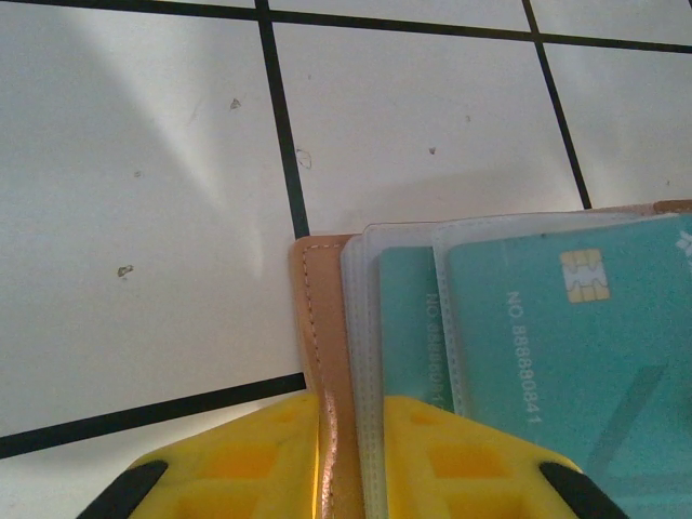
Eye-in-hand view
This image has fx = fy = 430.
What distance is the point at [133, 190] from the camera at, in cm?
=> 9.8
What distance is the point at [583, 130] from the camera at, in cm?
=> 15.1
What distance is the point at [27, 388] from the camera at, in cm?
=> 8.4
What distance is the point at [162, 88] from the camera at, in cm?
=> 10.6
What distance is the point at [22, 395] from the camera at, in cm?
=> 8.3
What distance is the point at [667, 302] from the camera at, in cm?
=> 9.1
